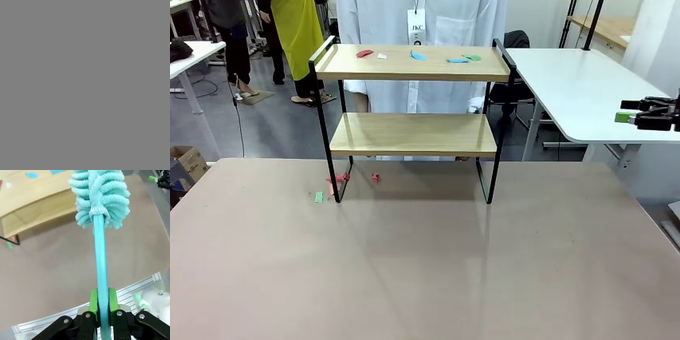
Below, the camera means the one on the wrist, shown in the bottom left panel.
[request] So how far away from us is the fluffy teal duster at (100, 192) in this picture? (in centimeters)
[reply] 11.7
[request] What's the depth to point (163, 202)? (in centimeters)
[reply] 171.5
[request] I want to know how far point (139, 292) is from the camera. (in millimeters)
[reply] 828
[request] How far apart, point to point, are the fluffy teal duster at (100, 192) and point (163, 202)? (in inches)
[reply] 81.5
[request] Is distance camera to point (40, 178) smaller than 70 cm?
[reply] Yes
